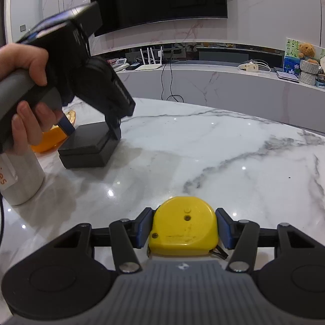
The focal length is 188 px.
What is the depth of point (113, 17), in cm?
106.1
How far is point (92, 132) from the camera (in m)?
0.234
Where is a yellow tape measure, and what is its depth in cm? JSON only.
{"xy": [184, 225], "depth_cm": 11.5}
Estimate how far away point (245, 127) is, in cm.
28.4
